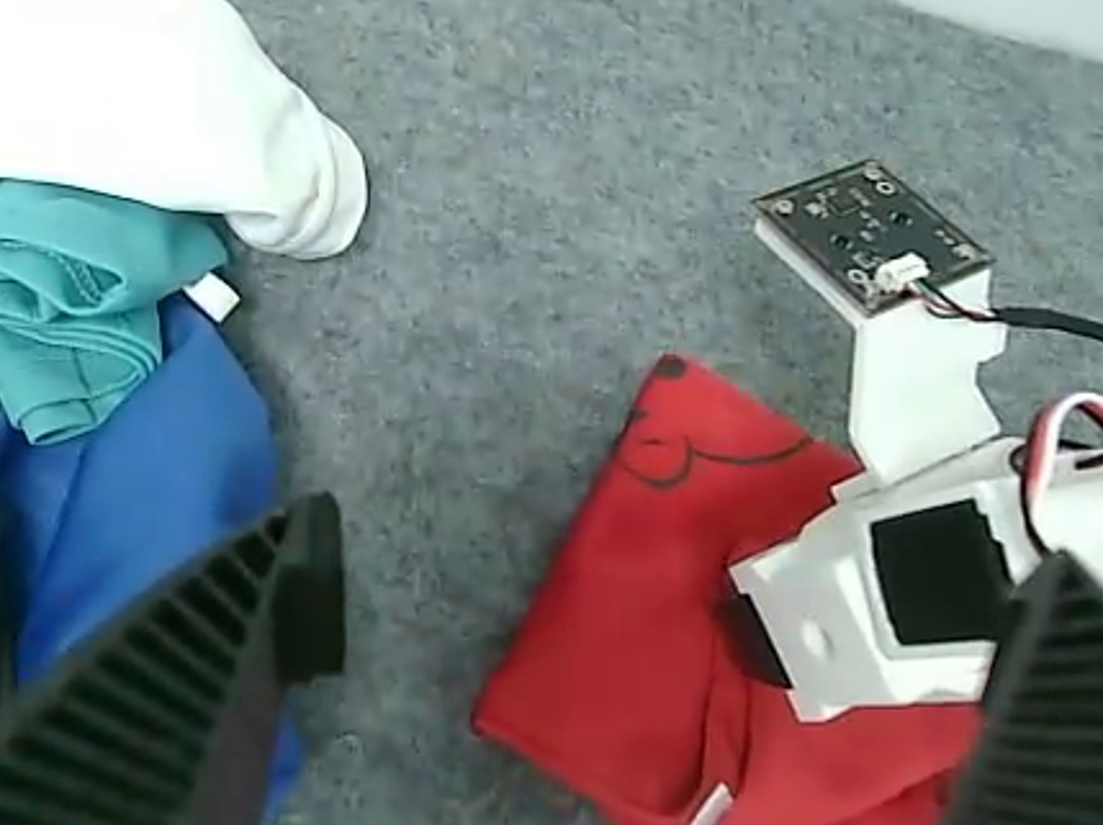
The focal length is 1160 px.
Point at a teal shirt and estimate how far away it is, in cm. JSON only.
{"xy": [16, 304], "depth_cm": 28.7}
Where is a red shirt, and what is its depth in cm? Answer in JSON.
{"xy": [623, 690], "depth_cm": 31.9}
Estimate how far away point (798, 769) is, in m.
0.317
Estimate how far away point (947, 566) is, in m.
0.222
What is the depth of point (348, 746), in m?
0.319
